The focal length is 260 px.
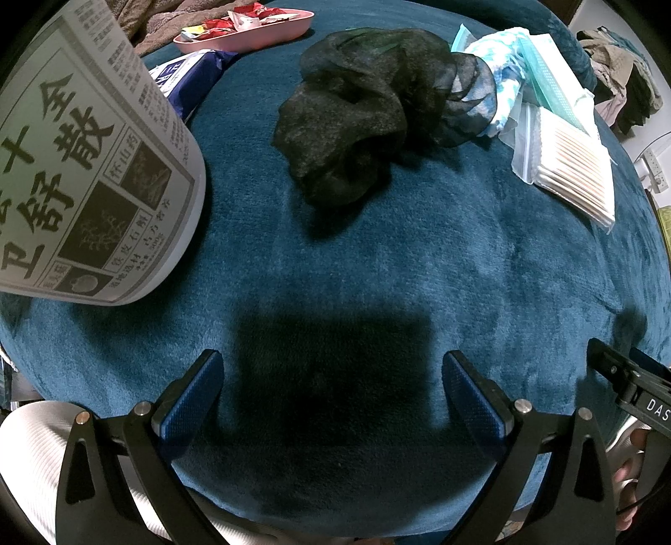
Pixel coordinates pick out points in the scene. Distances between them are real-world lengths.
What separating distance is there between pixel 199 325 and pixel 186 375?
2.5 cm

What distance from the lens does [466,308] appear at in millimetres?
98

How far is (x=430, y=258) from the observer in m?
0.102

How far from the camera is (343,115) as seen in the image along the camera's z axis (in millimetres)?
70

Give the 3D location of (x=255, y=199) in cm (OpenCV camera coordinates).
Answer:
(-3.5, -3.6, 10.8)

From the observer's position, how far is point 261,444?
0.280ft

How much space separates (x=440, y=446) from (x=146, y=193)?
145mm

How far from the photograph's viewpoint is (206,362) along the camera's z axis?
3.26 inches

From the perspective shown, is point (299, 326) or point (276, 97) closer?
point (299, 326)

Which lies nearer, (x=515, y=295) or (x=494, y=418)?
(x=494, y=418)

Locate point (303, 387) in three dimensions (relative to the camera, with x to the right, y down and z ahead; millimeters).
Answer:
(-12, 41, 91)

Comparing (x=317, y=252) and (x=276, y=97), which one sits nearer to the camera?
(x=317, y=252)

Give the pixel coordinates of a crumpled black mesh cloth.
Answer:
(360, 113)

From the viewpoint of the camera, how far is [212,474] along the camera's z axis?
3.17 inches

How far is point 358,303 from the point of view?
3.84 inches

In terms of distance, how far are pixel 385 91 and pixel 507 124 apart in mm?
115

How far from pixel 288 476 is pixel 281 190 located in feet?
0.405

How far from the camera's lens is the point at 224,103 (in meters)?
0.130
